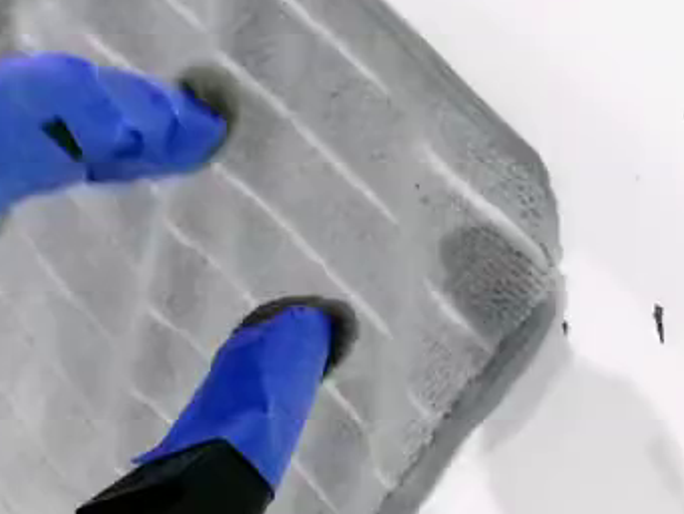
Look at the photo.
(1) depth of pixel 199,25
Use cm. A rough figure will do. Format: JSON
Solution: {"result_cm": 24}
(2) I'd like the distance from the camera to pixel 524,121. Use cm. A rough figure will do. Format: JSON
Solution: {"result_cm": 21}
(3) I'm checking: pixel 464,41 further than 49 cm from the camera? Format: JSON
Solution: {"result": false}
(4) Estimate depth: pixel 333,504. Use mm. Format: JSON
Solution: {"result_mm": 244}
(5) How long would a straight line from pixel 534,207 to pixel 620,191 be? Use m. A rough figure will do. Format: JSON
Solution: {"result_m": 0.02}
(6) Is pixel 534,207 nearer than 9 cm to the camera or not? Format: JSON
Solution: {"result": false}
